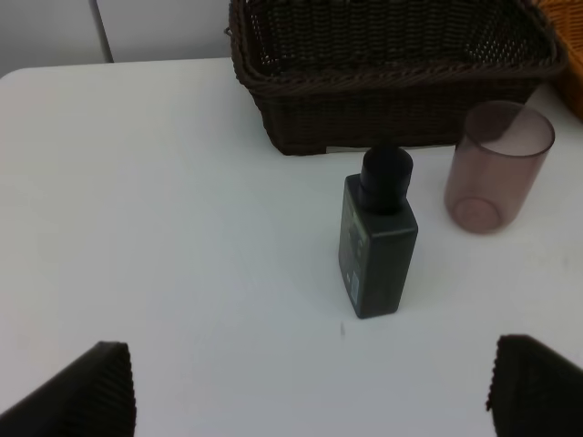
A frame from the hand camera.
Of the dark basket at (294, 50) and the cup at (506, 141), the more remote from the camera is the dark basket.
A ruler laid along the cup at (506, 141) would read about 11.1 centimetres.
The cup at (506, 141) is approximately 6.3 centimetres in width.
